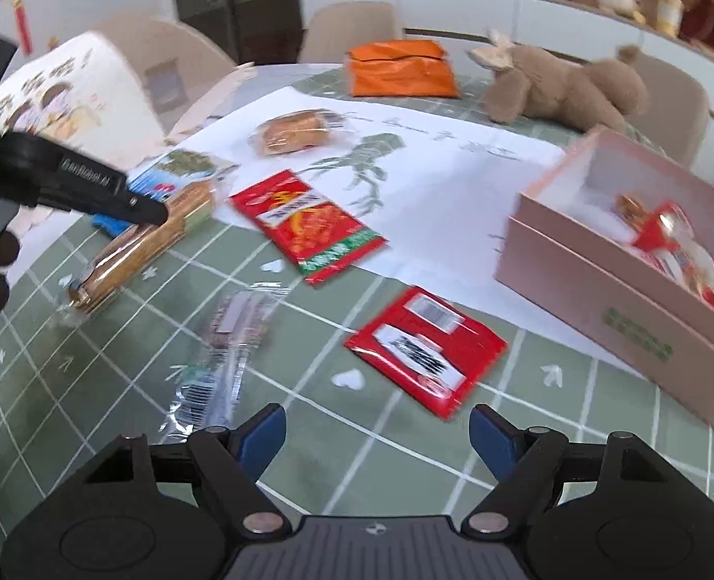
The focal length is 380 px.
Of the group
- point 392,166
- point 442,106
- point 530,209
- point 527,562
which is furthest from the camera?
point 442,106

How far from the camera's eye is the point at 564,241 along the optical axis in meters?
0.184

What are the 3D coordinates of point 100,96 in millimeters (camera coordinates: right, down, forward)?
(-369, -285, 405)

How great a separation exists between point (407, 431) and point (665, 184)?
31.6cm

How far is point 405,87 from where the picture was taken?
49.4 centimetres

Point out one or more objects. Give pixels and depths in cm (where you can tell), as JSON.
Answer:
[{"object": "clear-wrapped snack", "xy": [222, 353]}, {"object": "bread stick", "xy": [140, 245], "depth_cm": 25.5}, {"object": "pink box", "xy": [643, 302], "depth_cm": 16.0}, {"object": "small red packet", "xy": [425, 347], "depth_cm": 20.1}]

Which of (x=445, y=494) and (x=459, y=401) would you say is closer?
(x=445, y=494)

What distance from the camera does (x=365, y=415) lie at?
0.183 metres

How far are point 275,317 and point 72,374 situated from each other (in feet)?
0.519

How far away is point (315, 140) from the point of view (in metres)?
0.378

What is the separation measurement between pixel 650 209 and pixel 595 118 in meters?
0.179

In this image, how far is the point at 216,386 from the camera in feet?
0.649

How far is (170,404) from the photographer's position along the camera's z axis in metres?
0.193

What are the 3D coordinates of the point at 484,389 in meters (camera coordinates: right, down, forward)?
(0.067, 0.052, 0.188)

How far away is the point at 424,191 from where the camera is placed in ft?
1.048

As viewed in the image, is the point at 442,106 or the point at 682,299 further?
the point at 442,106

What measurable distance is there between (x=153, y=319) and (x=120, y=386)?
0.178ft

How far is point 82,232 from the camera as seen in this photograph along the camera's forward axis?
1.030 feet
